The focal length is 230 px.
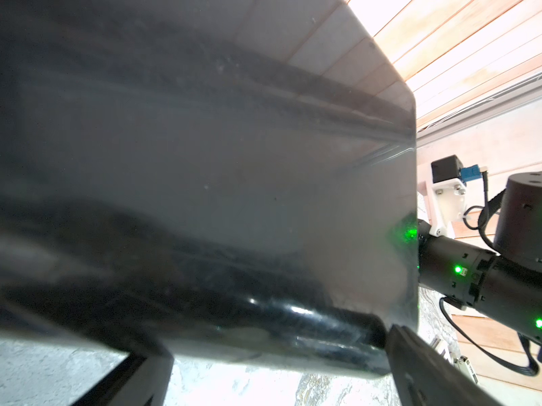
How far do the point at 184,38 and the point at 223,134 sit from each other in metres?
0.032

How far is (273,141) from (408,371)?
9.0 cm

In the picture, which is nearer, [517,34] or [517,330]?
[517,330]

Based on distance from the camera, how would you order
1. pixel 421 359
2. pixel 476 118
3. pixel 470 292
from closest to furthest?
1. pixel 421 359
2. pixel 470 292
3. pixel 476 118

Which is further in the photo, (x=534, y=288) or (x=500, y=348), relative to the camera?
(x=500, y=348)

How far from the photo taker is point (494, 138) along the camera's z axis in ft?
1.602

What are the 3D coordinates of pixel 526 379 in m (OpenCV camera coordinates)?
(0.574, 0.369, 0.473)

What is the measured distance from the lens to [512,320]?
170 millimetres

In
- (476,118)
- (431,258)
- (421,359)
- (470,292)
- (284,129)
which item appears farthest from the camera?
(476,118)

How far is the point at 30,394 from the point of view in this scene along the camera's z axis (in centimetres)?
15.8

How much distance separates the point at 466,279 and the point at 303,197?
207 mm

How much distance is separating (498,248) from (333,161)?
175mm

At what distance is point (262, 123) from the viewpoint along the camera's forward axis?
87 millimetres

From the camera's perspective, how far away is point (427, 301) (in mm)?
486

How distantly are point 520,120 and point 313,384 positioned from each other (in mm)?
624

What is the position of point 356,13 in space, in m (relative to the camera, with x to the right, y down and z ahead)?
(0.091, -0.187, 0.238)

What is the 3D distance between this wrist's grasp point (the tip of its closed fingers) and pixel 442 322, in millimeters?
611

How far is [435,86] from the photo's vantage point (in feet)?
1.309

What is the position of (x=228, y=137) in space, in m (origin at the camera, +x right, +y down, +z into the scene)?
(-0.014, -0.021, 0.079)

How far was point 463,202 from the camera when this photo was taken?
0.238m

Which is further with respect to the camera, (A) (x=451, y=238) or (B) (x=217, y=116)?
(A) (x=451, y=238)

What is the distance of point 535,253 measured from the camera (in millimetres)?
147

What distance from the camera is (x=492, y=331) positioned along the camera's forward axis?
0.515 metres

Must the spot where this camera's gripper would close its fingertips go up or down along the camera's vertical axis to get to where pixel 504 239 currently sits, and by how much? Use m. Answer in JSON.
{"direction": "up", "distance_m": 0.026}

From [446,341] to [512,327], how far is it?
43.5cm

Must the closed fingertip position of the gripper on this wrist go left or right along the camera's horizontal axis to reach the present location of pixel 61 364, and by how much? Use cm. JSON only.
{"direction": "left", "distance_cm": 15.5}

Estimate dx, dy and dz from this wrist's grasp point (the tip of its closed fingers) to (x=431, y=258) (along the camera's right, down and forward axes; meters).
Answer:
(0.158, 0.000, 0.126)
